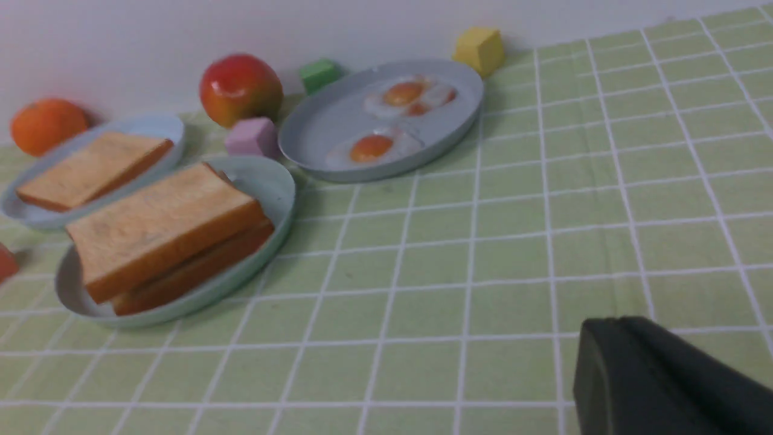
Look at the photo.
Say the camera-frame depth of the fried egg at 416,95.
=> 51.5 cm
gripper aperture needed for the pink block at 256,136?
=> 4.1 cm
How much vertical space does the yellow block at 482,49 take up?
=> 3.3 cm
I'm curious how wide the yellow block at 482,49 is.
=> 4.7 cm
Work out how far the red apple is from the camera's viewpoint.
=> 51.5 cm
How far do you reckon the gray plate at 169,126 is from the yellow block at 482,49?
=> 34.2 cm
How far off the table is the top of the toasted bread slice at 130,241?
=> 4.9 cm
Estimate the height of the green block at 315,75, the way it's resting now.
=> 3.0 cm
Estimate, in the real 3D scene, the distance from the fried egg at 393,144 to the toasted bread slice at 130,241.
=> 21.4 cm
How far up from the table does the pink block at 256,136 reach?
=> 3.1 cm
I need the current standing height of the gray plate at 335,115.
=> 1.8 cm
